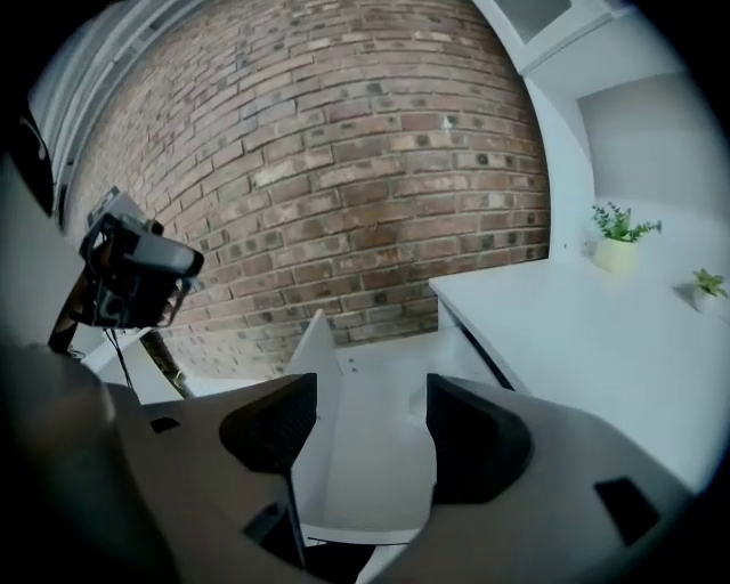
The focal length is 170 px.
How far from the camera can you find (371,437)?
10.31 inches

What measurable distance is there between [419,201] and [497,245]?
28.2 centimetres

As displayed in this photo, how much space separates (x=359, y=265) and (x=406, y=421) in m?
0.382

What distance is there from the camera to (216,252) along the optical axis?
44.5cm

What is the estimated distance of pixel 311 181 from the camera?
384 mm

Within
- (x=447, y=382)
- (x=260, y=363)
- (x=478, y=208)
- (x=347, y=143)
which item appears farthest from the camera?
(x=260, y=363)

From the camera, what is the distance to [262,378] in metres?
0.655

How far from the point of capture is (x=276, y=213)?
1.350 ft

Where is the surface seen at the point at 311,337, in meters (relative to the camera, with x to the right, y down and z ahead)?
(-0.096, 0.083, 0.296)

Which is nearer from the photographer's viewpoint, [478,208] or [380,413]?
[380,413]

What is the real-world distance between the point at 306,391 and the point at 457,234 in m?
0.500

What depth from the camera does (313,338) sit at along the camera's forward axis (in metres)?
0.298

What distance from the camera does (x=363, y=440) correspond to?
0.848ft

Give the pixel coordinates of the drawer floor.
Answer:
(366,456)

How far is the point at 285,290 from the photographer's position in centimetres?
49.6

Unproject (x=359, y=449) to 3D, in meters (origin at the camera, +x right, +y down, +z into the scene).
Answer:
(-0.010, 0.286, 0.244)

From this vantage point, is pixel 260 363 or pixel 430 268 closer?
pixel 430 268

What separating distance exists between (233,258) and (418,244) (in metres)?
0.552
